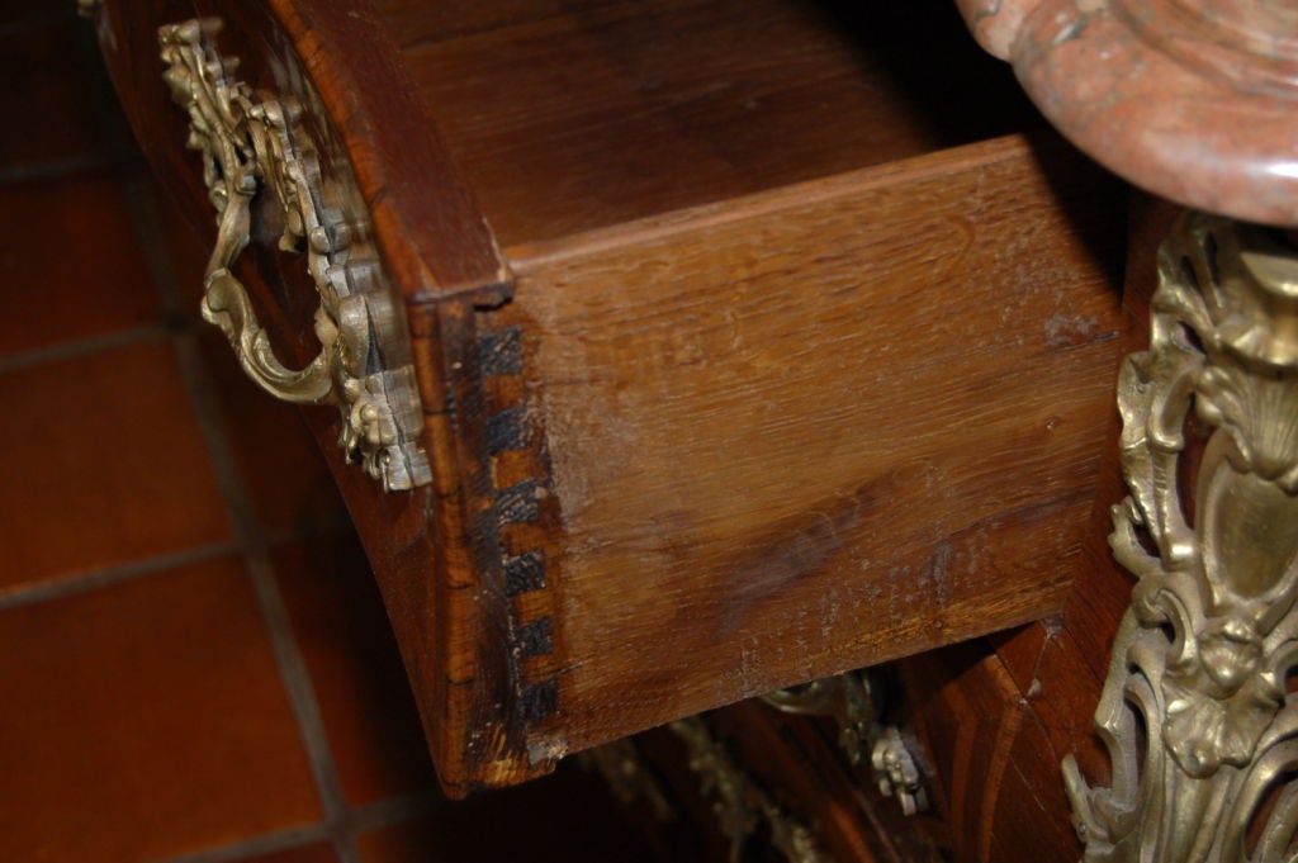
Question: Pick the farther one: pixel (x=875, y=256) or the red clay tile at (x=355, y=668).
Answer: The red clay tile at (x=355, y=668).

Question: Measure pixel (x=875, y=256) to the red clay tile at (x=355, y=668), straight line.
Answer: ~1.12 m.

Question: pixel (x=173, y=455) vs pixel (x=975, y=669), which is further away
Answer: Pixel (x=173, y=455).

